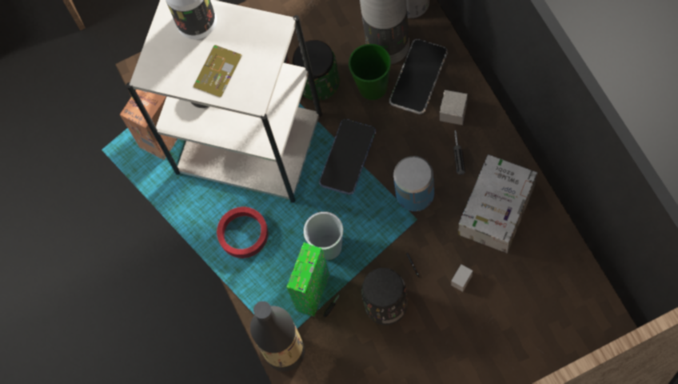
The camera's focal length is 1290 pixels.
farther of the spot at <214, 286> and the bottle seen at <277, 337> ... spot at <214, 286>
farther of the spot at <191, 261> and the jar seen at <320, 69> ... spot at <191, 261>
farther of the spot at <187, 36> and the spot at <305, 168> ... spot at <305, 168>
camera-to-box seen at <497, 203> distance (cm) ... 241
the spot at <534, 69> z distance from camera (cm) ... 232
